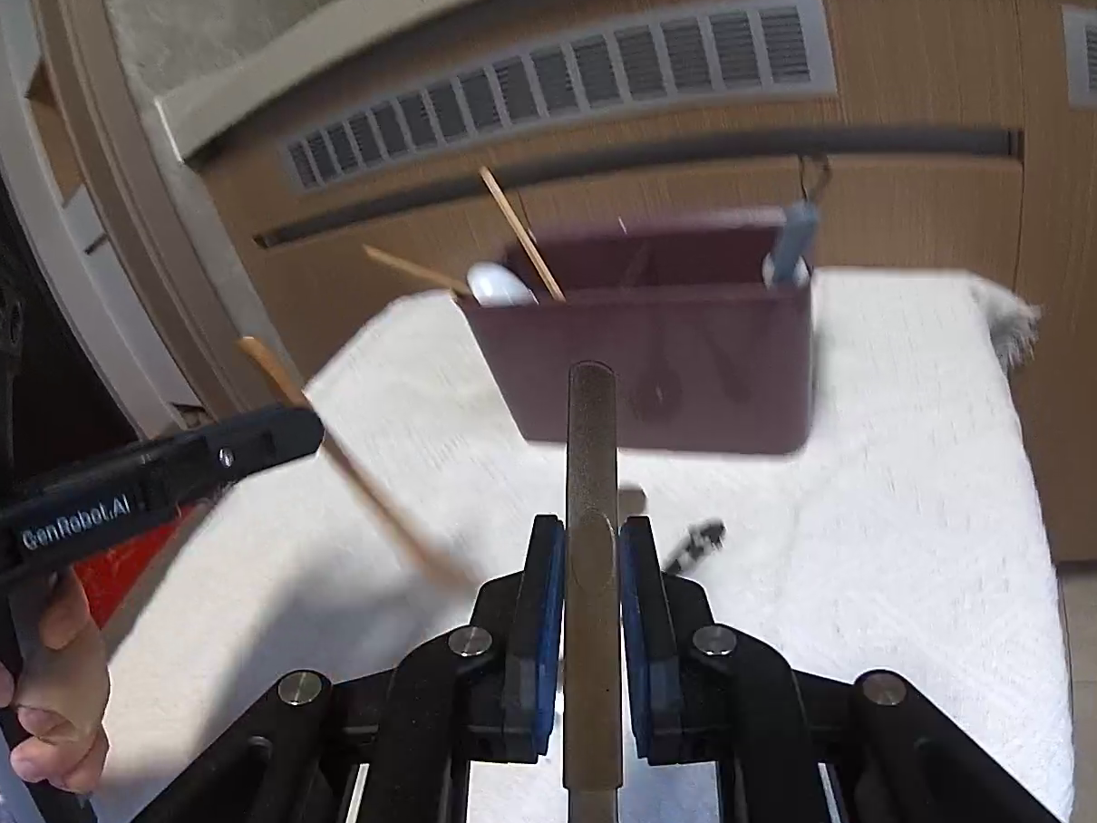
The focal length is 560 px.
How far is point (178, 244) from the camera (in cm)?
59.6
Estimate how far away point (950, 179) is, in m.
0.343
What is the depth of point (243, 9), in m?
0.614
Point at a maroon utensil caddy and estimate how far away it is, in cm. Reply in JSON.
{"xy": [708, 351], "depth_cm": 25.4}
